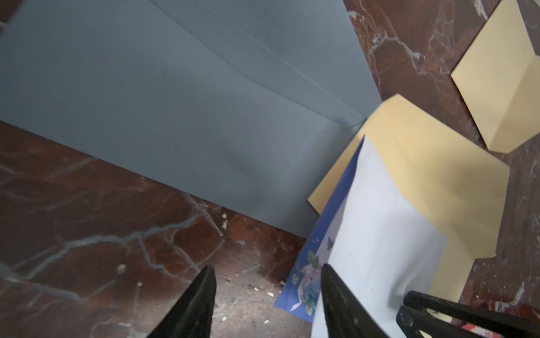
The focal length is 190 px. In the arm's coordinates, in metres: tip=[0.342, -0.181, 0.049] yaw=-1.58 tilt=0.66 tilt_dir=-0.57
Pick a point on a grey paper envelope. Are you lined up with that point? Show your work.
Grey paper envelope: at (175, 102)
Spot straight below the gripper: (248, 250)
Gap right in the image ≈ -0.048 m
Gap up in the image ≈ 0.089 m
Image right, in the arm's axes = (cos(yaw), sin(yaw)) = (cos(-1.58), sin(-1.58)) = (-0.009, -1.000)
Image up, in the arm's axes = (-sin(yaw), cos(yaw)) = (1.000, -0.009)
Move = gap right × image right + gap up × image up = -0.048 × (-0.009, -1.000) + 0.089 × (1.000, -0.009) = (0.089, 0.047) m
Goal = tip + move = (0.342, -0.181) + (0.089, 0.047) = (0.431, -0.134) m
Length of the move = √(0.089² + 0.047²) = 0.101 m
Lined up (within 0.02 m)? 0.101 ≥ 0.02, so no
